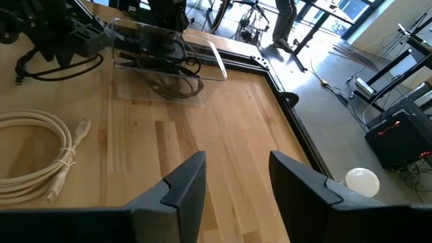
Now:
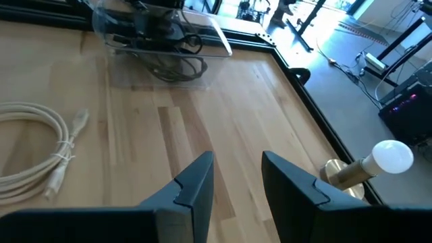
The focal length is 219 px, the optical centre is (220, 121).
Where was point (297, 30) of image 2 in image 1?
[293, 49]
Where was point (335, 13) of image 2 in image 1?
[331, 36]
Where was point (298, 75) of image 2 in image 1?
[287, 99]
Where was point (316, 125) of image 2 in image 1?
[300, 147]
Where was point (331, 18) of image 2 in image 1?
[326, 41]
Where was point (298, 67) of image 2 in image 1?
[287, 92]
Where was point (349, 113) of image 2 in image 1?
[337, 134]
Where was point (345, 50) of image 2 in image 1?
[337, 72]
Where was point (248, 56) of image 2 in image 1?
[242, 77]
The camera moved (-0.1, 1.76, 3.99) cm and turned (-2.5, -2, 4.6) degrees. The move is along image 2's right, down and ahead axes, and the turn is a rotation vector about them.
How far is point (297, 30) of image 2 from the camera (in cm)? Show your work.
In image 1: (293, 49)
Lens distortion: small
Corrected for the turn = (293, 49) rotated by (2.5, 2, -4.6) degrees = (296, 31)
Shift in x = 296 - 297 = -1 px, too small to triangulate
Estimated depth: about 322.1 cm
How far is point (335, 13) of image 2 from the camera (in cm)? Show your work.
In image 1: (331, 36)
Lens distortion: small
Corrected for the turn = (331, 36) rotated by (2.5, 2, -4.6) degrees = (335, 14)
Shift in y = 14 - 13 = 1 px, too small to triangulate
Estimated depth: about 455.5 cm
